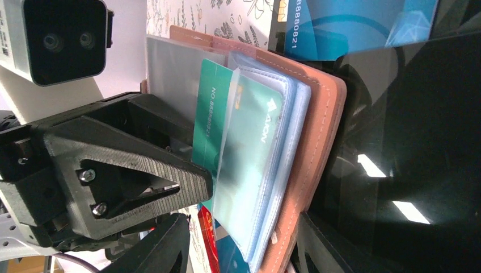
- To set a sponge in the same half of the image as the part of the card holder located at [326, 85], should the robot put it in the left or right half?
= right
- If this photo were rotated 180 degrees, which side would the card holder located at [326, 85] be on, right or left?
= left
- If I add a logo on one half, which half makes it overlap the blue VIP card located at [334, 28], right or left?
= right
